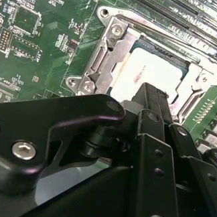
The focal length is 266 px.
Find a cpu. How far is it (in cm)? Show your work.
Pixel: (145, 71)
Opposite edges: (120, 69), (175, 96)
Size in pixels = sqrt((175 - 120)**2 + (96 - 69)**2) = 61 px
Real size ~ 4.5 cm
Distance from the camera = focal length * real size / size in pixels = 266 * 4.5 / 61 = 19.6 cm
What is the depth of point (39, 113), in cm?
8.6
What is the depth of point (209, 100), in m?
0.203
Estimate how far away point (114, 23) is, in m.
0.175
